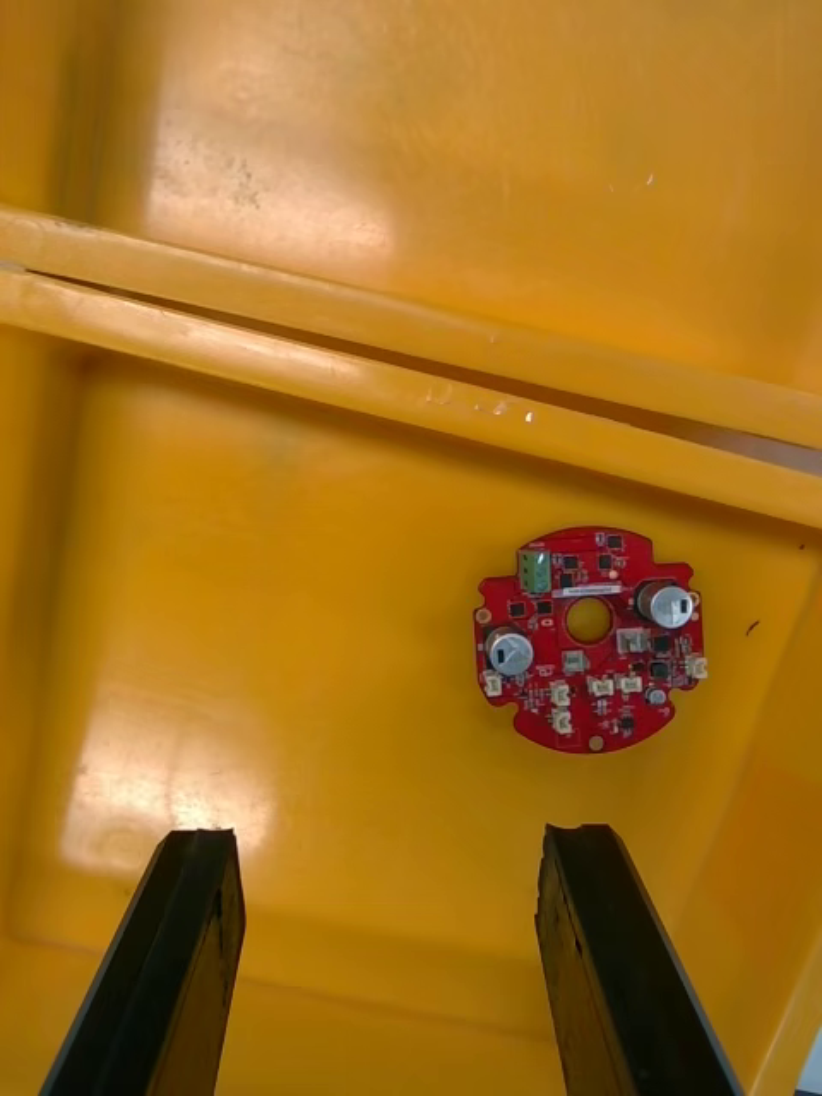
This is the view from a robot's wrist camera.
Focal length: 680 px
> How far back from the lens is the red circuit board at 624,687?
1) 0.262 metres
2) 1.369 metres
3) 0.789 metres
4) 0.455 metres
1) 0.262 metres
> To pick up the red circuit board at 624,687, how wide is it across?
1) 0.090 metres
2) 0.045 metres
1) 0.090 metres
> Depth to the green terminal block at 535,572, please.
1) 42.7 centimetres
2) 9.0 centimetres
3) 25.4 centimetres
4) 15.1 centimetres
3) 25.4 centimetres
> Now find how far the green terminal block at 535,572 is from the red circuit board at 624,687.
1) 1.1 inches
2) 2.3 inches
2) 2.3 inches
